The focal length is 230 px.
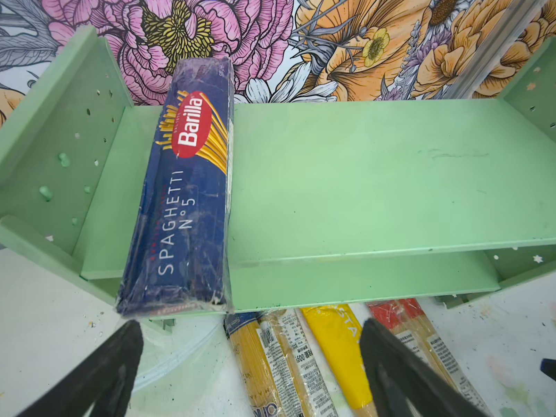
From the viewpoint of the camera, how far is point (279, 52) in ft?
1.315

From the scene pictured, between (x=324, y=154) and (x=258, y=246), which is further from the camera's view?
(x=324, y=154)

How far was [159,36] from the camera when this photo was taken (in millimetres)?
309

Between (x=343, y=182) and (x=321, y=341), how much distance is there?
27.3 cm

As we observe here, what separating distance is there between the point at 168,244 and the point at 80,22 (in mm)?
325

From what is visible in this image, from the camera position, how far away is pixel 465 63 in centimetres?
64.6

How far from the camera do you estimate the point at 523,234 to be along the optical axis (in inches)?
8.96

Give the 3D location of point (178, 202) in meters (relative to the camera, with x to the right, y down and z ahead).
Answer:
(-0.067, -0.004, 0.149)

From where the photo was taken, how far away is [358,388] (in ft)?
1.185

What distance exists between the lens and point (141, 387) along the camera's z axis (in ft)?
1.126

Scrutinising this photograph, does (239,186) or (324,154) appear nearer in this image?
(239,186)

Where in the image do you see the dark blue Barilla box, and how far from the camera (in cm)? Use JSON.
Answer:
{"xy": [186, 202], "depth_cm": 14.9}

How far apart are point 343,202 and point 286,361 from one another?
26.6cm

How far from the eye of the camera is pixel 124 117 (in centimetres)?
25.2

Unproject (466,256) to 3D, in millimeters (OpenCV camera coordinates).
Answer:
(282, 67, 391)

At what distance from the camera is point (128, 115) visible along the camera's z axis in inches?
10.02

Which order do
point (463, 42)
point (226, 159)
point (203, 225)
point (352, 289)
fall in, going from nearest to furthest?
point (203, 225) < point (226, 159) < point (352, 289) < point (463, 42)

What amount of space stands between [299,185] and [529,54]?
0.705 meters

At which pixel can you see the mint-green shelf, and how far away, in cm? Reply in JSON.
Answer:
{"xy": [360, 174], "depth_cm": 24.4}
